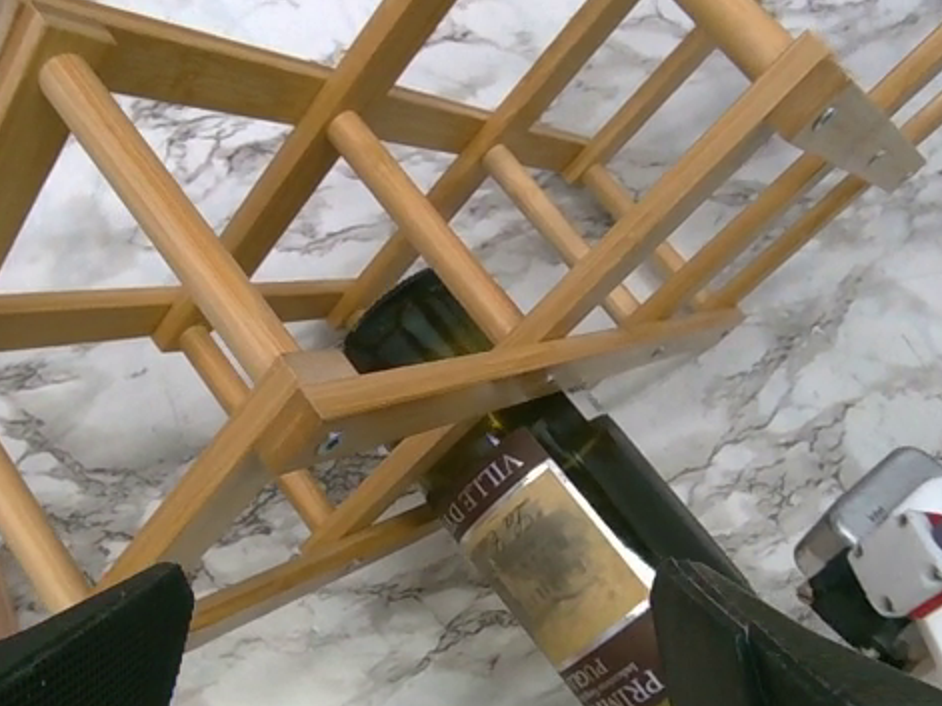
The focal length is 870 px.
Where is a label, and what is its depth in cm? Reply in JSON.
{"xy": [551, 559], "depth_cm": 27.3}
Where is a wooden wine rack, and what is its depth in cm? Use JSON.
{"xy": [75, 51], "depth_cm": 19.5}
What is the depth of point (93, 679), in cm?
10.9
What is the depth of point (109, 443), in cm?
41.1
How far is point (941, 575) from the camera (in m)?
0.189
